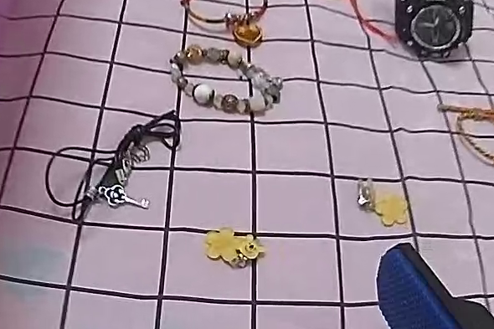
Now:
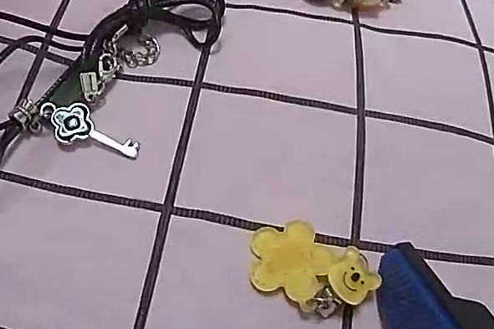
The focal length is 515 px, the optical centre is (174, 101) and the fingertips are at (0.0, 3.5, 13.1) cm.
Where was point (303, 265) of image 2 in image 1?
[229, 245]
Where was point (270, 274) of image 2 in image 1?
[215, 251]
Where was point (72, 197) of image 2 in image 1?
[121, 229]
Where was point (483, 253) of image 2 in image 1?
[323, 232]
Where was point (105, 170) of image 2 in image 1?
[135, 215]
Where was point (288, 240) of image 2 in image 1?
[221, 236]
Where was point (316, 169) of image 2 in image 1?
[233, 202]
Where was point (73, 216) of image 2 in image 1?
[123, 237]
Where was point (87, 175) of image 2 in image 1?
[126, 218]
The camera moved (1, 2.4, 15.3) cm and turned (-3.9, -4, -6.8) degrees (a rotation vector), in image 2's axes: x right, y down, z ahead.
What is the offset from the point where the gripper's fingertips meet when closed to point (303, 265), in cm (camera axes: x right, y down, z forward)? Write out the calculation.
Same point in image 1: (229, 245)
Lens distortion: large, but it has little effect on this depth
Without the rotation = (229, 245) rotated by (3.9, 4, 6.8) degrees = (249, 217)
Parallax in x = 249 - 303 = -54 px
Pixels from centre = 249 - 174 = 75 px
Depth = (focal length * move right - pixels from centre * move ahead) / parallax = (515 * 1 - 75 * 15.3) / (-54) = (515 - 1147.5) / (-54) = -632.5 / (-54) = 11.7 cm
Right of the camera ≈ 3.1 cm
Down from the camera ≈ 4.0 cm
Offset = (right, down, depth) - fingertips = (3.1, 4.0, 11.7) - (0.0, 3.5, 13.1) = (3.1, 0.5, -1.4) cm
Between the fingers? maybe
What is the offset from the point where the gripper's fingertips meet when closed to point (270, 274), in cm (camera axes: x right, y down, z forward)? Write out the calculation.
Same point in image 1: (215, 251)
Lens distortion: large, but it has little effect on this depth
Without the rotation = (215, 251) rotated by (3.9, 4, 6.8) degrees = (234, 220)
Parallax in y = 220 - 274 = -54 px
Pixels from centre = 220 - 101 = 119 px
Depth = (focal length * move down - pixels from centre * move ahead) / parallax = (515 * 2.4 - 119 * 15.3) / (-54) = (1236 - 1820.7) / (-54) = -584.7 / (-54) = 10.8 cm
Right of the camera ≈ 2.1 cm
Down from the camera ≈ 3.8 cm
Offset = (right, down, depth) - fingertips = (2.1, 3.8, 10.8) - (0.0, 3.5, 13.1) = (2.1, 0.3, -2.3) cm
Between the fingers? maybe
